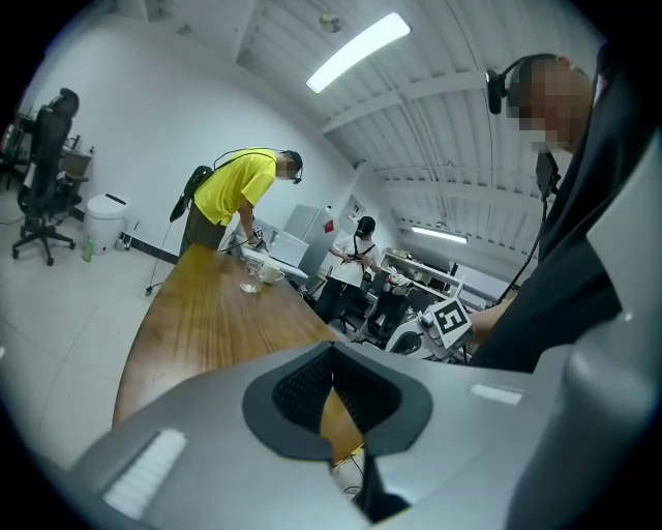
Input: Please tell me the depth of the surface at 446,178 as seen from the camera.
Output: The surface at 446,178 sits about 188 centimetres away.
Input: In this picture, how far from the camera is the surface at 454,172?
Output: About 169 centimetres.
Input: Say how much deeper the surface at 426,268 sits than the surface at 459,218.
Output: Just about 62 centimetres.
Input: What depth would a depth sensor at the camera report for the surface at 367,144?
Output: Its depth is about 214 centimetres.
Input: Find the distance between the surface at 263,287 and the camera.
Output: Looks like 70 centimetres.
